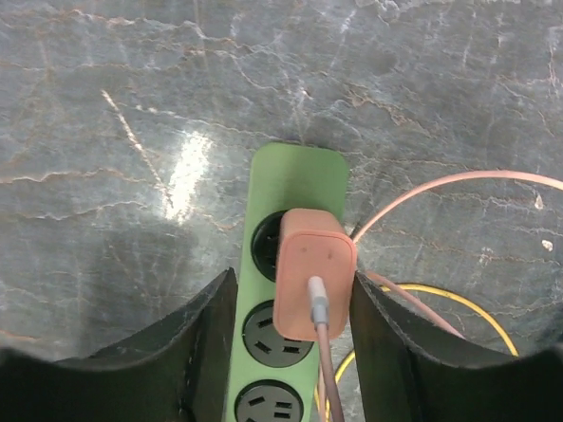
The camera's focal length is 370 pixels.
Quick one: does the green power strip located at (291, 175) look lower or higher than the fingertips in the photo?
Higher.
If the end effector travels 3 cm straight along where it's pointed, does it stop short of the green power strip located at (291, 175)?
Yes.
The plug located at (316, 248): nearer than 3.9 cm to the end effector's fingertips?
Yes.
